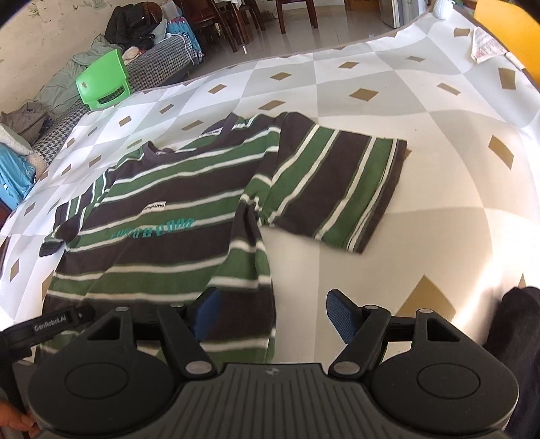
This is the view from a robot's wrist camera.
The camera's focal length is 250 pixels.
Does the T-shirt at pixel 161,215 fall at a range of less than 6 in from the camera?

no

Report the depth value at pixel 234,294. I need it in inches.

7.3 in

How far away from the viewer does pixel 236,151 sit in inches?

12.2 in

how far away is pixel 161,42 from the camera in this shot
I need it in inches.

50.8 in

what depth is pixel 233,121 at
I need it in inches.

13.7 in

